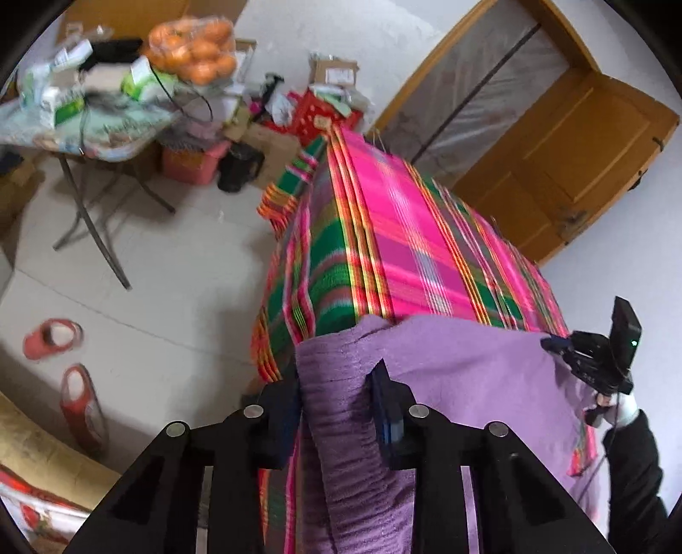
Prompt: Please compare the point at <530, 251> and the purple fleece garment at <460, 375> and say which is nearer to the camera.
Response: the purple fleece garment at <460, 375>

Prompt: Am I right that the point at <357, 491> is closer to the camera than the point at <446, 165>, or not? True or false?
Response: true

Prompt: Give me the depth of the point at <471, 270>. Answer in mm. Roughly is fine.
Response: about 282 mm

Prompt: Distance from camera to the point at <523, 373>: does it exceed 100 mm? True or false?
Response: true

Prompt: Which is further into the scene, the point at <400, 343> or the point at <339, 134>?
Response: the point at <339, 134>

